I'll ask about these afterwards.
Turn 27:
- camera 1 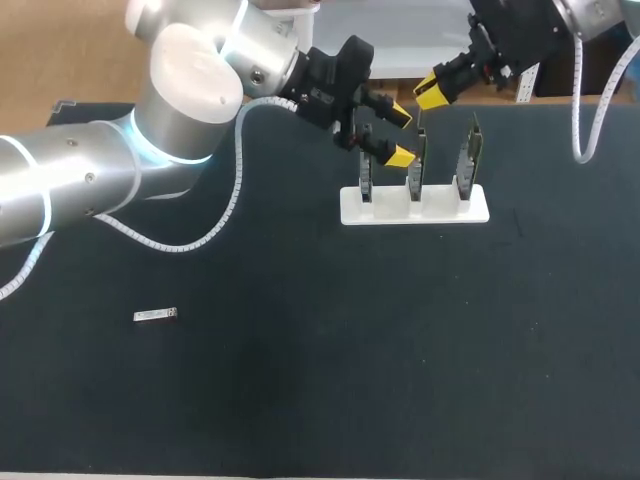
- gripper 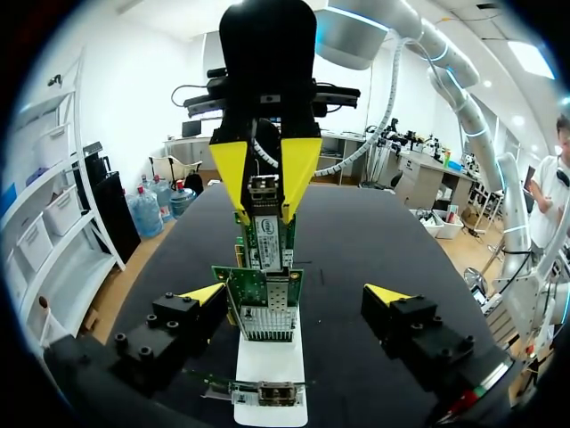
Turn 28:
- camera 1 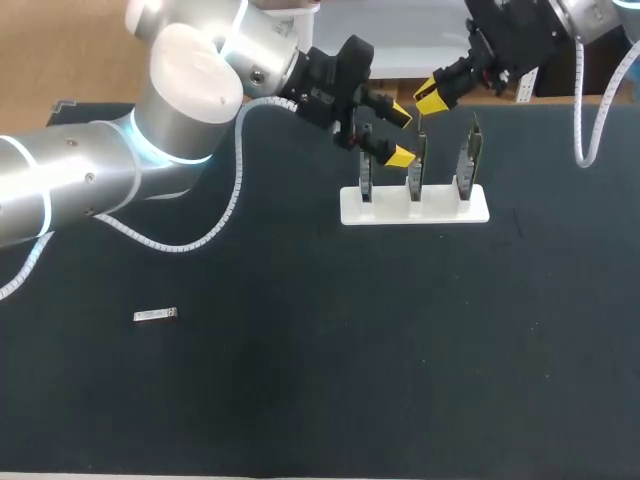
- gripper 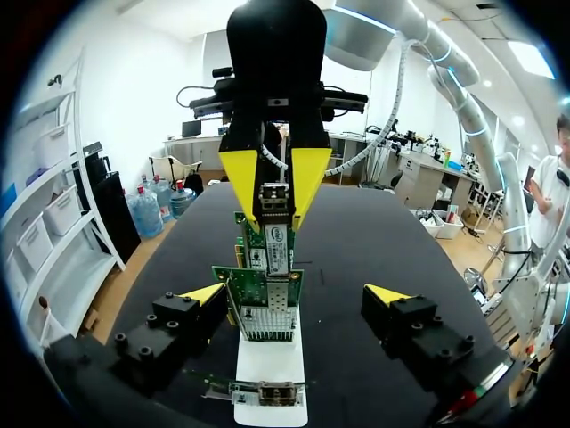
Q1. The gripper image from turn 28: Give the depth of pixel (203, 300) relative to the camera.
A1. 3.1 inches, roughly.

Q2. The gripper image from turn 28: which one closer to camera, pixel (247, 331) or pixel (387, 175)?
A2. Pixel (247, 331) sits closer.

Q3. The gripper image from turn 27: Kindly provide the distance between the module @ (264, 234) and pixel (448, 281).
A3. My estimate is 16.2 inches.

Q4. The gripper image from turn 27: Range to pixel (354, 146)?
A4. About 98.1 inches.

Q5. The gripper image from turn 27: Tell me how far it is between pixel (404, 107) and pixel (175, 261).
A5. The distance is about 132.8 inches.

